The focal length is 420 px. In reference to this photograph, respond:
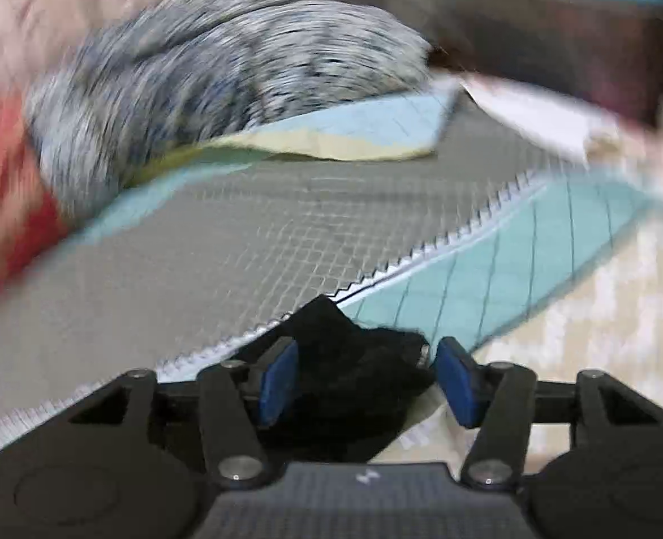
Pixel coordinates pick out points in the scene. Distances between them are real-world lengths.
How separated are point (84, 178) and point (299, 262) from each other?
29.4 centimetres

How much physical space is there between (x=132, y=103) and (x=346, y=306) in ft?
1.19

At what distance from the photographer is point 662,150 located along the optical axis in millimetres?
292

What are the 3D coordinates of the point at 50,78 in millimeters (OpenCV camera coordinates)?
(-375, -241, 422)

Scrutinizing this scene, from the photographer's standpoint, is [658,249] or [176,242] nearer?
[658,249]

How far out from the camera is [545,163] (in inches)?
12.53

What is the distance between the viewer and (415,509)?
0.161ft

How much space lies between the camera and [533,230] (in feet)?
0.87

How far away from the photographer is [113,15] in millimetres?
794

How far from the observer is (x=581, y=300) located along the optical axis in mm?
212

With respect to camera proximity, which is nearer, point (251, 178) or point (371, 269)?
point (371, 269)

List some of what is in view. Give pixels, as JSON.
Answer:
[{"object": "black pants", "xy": [340, 364]}]

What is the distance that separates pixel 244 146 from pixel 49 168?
232 mm

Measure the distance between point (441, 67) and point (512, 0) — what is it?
0.13 m

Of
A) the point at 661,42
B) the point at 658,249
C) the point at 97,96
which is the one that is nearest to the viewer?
the point at 658,249

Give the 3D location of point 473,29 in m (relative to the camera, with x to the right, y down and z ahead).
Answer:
(0.184, -0.319, 0.475)

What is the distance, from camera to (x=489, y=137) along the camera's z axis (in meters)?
0.37

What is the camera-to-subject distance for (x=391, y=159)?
0.37 metres
